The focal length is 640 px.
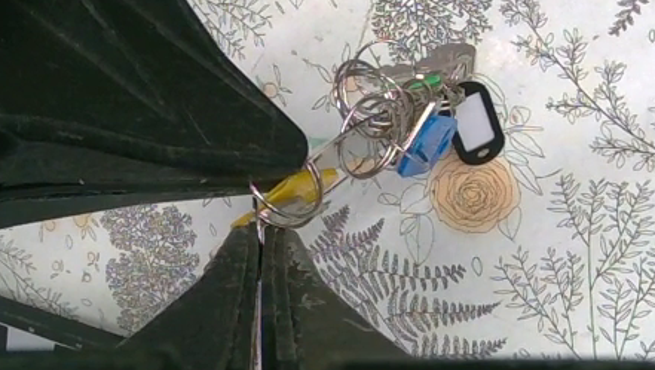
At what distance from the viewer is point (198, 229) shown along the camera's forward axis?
0.354m

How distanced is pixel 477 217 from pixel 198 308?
236mm

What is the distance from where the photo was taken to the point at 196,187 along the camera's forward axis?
0.436 ft

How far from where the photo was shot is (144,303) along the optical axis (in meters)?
0.372

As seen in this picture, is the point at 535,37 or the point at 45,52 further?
the point at 535,37

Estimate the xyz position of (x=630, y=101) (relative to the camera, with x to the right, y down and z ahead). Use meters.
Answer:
(0.130, -0.036, 0.285)

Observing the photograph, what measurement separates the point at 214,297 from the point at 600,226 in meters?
0.242

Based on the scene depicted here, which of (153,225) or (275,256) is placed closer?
(275,256)

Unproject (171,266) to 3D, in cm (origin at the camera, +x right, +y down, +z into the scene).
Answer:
(-9.0, 4.7, 36.3)

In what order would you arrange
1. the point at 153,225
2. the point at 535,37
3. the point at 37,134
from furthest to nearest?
1. the point at 153,225
2. the point at 535,37
3. the point at 37,134

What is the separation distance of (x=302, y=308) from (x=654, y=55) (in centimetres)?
24.5

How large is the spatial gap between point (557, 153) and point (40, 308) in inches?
12.46

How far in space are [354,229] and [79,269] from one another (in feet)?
0.578

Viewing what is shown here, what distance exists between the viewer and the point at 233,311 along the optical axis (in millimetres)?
91

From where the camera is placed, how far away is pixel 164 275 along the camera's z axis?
0.365m

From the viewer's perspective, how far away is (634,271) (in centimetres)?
29.4

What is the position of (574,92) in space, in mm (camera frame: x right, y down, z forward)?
(109, -41, 290)

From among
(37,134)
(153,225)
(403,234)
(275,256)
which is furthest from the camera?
(153,225)

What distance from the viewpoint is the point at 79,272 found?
0.383 metres

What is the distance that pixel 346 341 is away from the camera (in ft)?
0.269

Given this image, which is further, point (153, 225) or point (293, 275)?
point (153, 225)

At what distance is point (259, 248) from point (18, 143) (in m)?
0.050

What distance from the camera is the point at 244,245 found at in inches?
4.93
